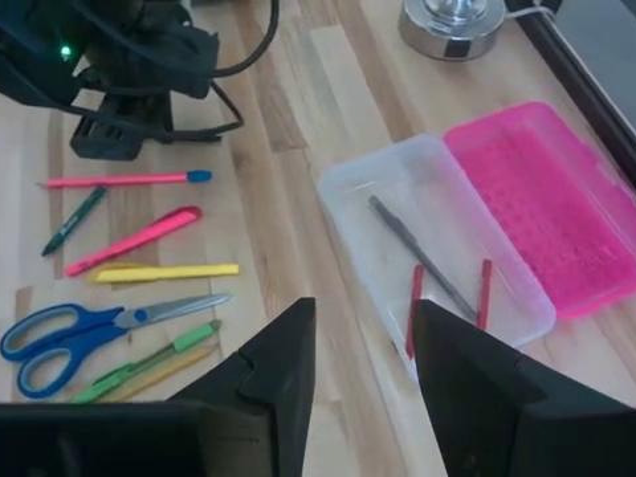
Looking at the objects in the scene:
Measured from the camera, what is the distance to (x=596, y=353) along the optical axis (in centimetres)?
37.1

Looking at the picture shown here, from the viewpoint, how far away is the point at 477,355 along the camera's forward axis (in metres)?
0.073

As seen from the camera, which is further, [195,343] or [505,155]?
[505,155]

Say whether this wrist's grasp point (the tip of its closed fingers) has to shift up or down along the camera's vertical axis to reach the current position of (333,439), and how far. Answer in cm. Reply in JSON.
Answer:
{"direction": "down", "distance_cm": 14.1}

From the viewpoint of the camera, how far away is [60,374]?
36.7 centimetres

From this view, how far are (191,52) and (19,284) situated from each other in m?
0.268

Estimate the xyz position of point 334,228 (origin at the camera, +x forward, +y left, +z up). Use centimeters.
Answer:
(43.0, -1.7, 1.0)

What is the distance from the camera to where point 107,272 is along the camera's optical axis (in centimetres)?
40.0

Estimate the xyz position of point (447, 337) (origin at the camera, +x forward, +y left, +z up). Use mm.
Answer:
(83, -25, -19)

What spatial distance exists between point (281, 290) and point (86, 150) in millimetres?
205

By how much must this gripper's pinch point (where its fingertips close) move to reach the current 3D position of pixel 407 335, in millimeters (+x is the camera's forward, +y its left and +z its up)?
(268, -66, -66)

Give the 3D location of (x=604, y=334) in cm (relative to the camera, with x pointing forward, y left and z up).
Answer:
(37.8, -25.7, -8.6)

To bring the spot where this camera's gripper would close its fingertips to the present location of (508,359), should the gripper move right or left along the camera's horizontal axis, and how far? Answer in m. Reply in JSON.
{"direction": "right", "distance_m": 0.020}

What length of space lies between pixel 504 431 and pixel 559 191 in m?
0.445

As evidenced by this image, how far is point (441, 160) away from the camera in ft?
1.406

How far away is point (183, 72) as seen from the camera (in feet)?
1.179

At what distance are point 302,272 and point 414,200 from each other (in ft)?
0.443

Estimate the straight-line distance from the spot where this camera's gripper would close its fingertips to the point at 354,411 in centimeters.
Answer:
27.4

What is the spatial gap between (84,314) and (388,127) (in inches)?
14.20

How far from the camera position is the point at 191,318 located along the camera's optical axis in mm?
390

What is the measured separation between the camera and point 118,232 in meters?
0.430

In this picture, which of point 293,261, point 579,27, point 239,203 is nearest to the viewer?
point 293,261

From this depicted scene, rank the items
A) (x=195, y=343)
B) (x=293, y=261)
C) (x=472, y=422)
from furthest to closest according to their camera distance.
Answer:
1. (x=293, y=261)
2. (x=195, y=343)
3. (x=472, y=422)

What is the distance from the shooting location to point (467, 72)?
524 millimetres

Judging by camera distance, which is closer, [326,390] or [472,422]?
[472,422]

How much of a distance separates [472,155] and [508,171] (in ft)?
0.133

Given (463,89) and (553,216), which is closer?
(553,216)
